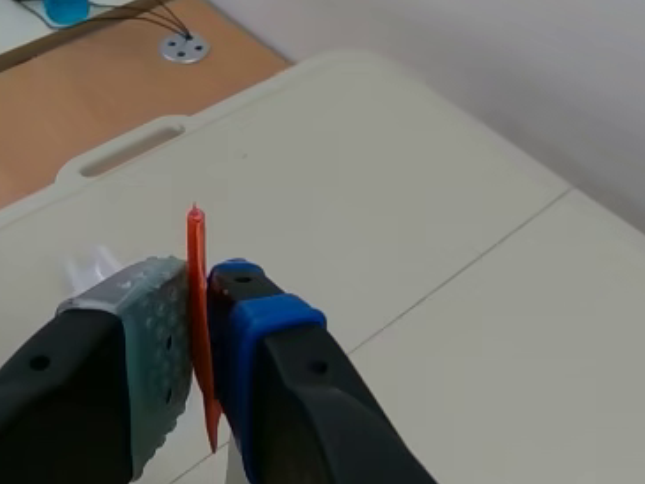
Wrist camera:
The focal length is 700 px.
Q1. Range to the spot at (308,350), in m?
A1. Its depth is about 0.096m.

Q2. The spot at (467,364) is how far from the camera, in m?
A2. Looks like 0.492m.

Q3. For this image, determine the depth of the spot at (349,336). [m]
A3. About 0.498m.

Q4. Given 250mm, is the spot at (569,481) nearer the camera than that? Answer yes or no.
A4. no

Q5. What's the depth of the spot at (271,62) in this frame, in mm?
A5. That's 1058mm.

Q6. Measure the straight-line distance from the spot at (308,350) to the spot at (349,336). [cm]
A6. I get 40.6cm.

